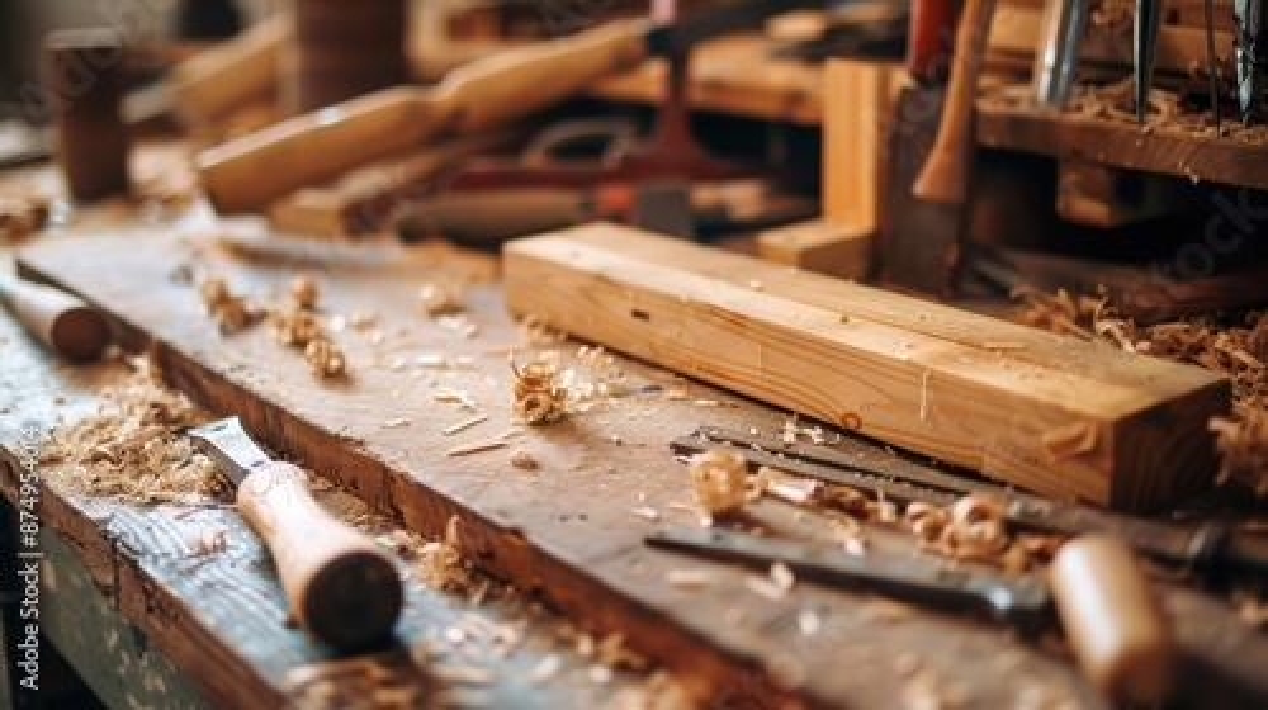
Q1. How much distance separates the camera from the chisel at <308, 543>, in cm? Round it.
A1. ~91cm

Q2. How far does the camera sit from the pine wood block at <883, 366>, in cm? Round it.
A2. ~102cm

Q3. Depth estimate for pixel <140, 576>, please. In cm, please. Round it.
A3. ~98cm

Q4. Find out if pixel <384, 523> is farther than 80cm from the camera
Write 1 for yes and 0 for no.
A4. 1

Q5. The chisel at <308, 543> from the pine wood block at <883, 366>, distance, in cm? Round it.
A5. ~29cm

